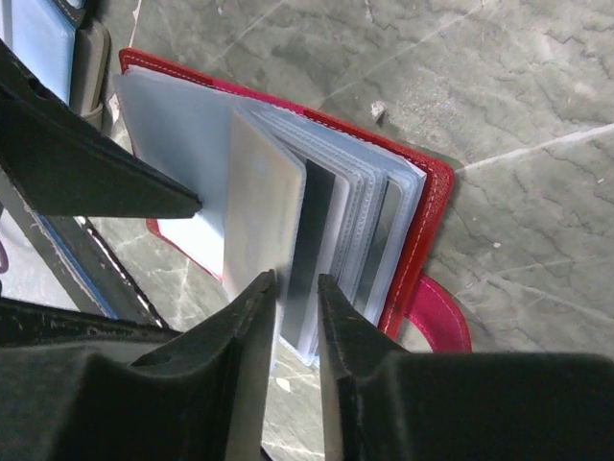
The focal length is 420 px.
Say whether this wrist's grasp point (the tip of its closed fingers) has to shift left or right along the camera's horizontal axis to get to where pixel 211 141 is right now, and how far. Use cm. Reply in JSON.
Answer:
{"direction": "left", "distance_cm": 3.5}

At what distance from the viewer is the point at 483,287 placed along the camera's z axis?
0.135 metres

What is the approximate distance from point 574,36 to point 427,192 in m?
0.054

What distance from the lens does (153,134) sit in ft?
0.639

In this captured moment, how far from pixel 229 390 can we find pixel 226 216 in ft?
0.410

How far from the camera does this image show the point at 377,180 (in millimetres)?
125

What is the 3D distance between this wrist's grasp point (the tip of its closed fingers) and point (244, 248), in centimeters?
3.4

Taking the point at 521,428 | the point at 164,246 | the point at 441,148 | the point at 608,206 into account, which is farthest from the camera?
the point at 164,246

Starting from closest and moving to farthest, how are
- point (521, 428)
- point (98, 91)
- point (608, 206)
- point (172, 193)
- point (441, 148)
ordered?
point (521, 428) < point (608, 206) < point (441, 148) < point (172, 193) < point (98, 91)

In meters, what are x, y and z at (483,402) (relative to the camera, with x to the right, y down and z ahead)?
(0.013, 0.013, 0.030)

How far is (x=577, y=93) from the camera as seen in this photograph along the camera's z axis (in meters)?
0.100

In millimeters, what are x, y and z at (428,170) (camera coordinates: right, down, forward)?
(37, -18, 128)

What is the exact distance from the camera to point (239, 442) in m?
0.072

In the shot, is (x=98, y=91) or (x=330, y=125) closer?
(x=330, y=125)

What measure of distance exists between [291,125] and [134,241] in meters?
0.176

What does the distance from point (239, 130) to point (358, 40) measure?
53 millimetres

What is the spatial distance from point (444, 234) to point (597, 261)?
0.042 metres

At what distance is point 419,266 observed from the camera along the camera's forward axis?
0.141 m

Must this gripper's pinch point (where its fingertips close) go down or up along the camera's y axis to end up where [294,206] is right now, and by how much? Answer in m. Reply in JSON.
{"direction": "up", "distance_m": 0.025}

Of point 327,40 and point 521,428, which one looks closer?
point 521,428

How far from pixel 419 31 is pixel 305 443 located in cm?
22.1

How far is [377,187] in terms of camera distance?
0.126 meters

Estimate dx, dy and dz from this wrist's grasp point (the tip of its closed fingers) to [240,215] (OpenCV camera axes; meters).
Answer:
(-0.023, -0.024, 0.021)

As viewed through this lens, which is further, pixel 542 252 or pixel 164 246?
pixel 164 246

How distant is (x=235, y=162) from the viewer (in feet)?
0.536

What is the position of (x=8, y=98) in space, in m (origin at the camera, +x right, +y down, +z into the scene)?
(-0.105, -0.046, 0.145)

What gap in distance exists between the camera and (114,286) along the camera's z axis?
1.063ft
